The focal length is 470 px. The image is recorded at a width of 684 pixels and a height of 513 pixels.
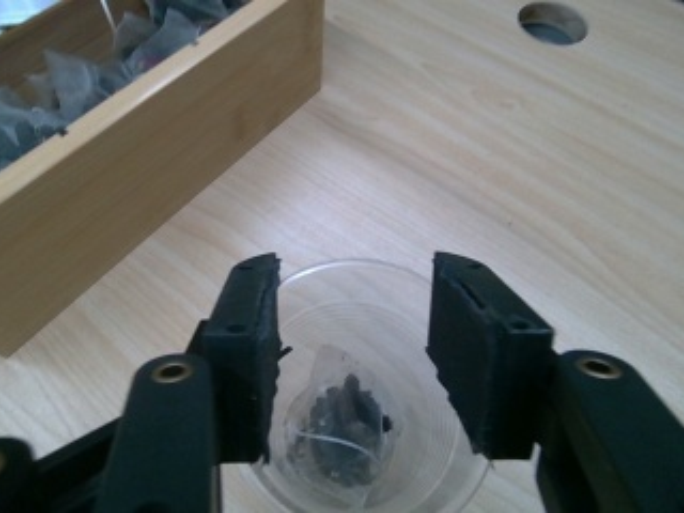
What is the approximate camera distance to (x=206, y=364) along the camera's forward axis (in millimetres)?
69

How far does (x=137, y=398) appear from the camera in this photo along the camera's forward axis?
0.061 m

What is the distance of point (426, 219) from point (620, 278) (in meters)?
0.103

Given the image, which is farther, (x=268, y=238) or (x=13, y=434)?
(x=268, y=238)

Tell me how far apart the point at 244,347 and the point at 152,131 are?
15.9cm

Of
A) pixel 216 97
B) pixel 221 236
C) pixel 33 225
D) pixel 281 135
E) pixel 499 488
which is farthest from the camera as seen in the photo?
pixel 281 135

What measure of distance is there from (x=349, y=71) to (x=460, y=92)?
7.3cm

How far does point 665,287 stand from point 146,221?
26.6 cm

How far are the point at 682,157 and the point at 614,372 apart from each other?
0.941 ft

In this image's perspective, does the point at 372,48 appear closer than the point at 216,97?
No

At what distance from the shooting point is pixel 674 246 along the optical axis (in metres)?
0.258

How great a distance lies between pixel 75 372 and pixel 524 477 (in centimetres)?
20.0

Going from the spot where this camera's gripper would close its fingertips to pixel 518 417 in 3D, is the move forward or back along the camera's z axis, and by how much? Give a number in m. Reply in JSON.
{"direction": "back", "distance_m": 0.035}

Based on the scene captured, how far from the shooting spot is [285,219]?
24.9 cm

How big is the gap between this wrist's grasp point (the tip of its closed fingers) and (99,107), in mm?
136

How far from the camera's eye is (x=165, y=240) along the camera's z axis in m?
0.237

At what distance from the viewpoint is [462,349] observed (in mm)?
86

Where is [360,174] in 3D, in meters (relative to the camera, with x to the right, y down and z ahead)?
(0.010, -0.047, 0.267)

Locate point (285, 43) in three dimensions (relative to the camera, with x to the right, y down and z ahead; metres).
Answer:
(-0.030, -0.111, 0.239)

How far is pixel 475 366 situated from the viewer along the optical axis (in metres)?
0.081

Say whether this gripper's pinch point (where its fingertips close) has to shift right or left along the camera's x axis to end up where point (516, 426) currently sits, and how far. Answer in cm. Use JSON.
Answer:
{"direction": "right", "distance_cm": 2.6}

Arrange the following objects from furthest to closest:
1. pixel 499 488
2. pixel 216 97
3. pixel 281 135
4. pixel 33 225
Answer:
pixel 281 135, pixel 216 97, pixel 499 488, pixel 33 225

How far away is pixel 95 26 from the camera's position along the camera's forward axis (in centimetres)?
22.7

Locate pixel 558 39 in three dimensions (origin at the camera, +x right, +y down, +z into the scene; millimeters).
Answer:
(157, -158, 346)

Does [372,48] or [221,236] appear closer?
[221,236]

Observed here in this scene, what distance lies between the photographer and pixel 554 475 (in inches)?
2.76

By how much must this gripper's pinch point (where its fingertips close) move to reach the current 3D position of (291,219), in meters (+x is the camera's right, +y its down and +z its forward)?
(-0.030, -0.027, 0.136)
